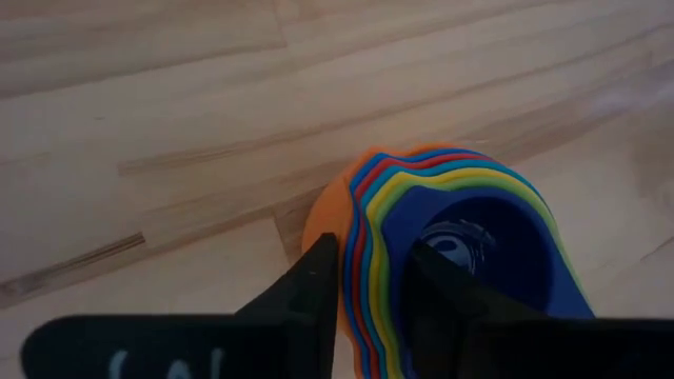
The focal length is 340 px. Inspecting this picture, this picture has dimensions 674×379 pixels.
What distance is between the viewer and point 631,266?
0.264 metres

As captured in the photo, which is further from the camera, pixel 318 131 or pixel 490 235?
pixel 318 131

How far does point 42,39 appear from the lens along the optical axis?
0.399ft

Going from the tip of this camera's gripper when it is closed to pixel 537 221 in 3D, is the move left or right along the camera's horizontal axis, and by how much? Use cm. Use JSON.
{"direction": "right", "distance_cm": 4.9}

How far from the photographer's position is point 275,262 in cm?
15.6

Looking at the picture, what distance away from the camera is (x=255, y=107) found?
0.151m

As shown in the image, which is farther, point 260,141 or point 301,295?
point 260,141

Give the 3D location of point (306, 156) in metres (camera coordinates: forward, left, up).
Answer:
(0.161, 0.015, 0.017)

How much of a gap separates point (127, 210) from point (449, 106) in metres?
0.166

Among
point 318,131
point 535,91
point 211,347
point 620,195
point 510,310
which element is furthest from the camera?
point 620,195

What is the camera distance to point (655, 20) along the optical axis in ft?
0.876

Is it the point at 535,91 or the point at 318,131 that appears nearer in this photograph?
the point at 318,131

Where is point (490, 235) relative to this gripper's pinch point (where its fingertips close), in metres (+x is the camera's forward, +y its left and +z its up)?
(0.006, -0.041, 0.005)

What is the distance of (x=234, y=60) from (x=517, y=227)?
0.129m

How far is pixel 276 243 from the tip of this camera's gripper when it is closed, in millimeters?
61

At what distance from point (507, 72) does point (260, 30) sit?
0.150 m

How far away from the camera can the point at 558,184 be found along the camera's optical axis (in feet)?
0.750

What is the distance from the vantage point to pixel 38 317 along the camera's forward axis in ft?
0.403

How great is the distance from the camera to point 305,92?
15.9 centimetres

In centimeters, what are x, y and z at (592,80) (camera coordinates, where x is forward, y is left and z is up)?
(24.0, -18.0, 8.0)

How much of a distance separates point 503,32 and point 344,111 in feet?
0.394

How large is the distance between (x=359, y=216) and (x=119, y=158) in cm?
10.1

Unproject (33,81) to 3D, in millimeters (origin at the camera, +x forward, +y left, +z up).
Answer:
(121, 110, 40)

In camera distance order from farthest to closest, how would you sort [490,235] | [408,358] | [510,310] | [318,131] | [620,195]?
[620,195] → [318,131] → [490,235] → [408,358] → [510,310]

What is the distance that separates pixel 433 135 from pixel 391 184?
0.348ft

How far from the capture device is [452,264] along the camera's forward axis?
0.082 metres

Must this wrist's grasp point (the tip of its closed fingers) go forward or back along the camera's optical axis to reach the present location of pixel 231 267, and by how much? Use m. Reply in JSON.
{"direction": "forward", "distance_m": 0.039}
